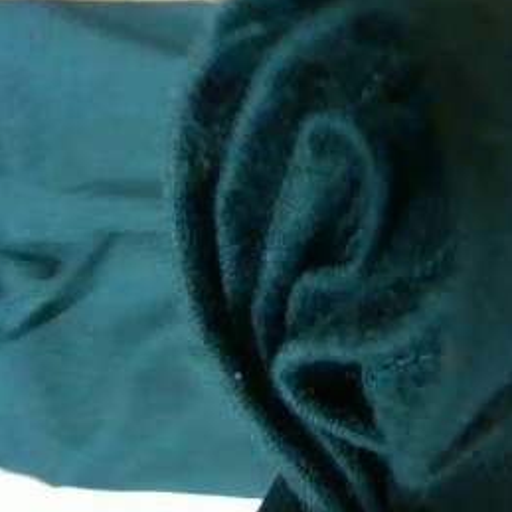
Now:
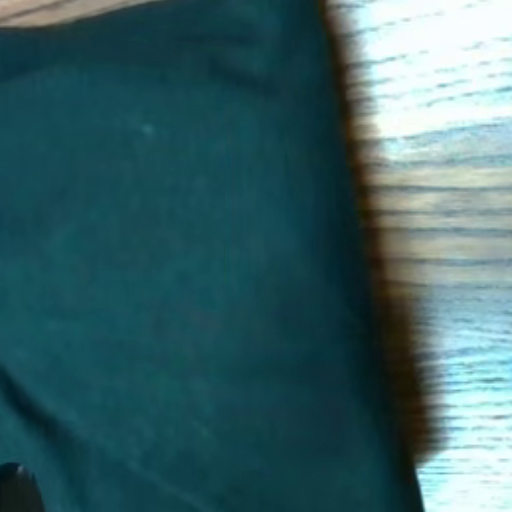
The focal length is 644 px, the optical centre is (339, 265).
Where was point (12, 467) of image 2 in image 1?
on the gripper
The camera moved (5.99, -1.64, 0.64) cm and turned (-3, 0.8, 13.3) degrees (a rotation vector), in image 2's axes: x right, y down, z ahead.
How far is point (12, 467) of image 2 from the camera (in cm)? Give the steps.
Match in image 1: it moves with the camera, so can't triangulate
Estimated depth ≈ 9.0 cm
